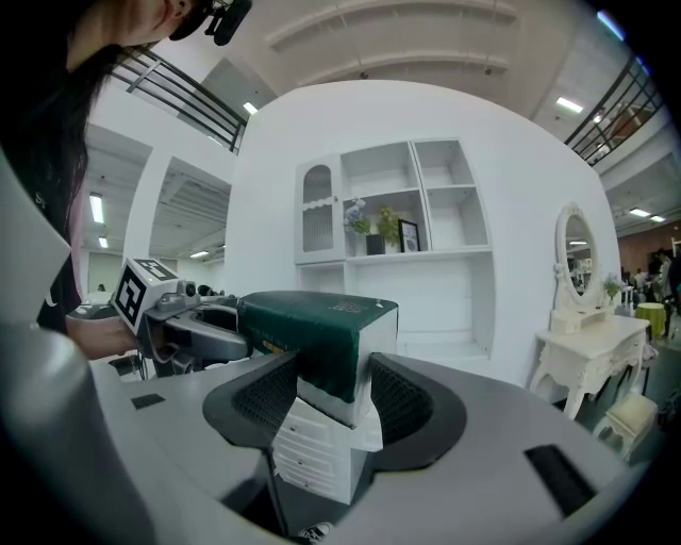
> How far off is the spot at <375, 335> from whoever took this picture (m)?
0.102 meters.
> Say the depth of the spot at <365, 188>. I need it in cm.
Depth: 103.0 centimeters.
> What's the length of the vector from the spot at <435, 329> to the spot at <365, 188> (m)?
About 1.006 meters, straight-line.
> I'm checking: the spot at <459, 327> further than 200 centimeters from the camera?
no
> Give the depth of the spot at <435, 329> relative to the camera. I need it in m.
0.829 meters, roughly.
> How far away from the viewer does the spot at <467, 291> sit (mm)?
Its depth is about 778 millimeters.
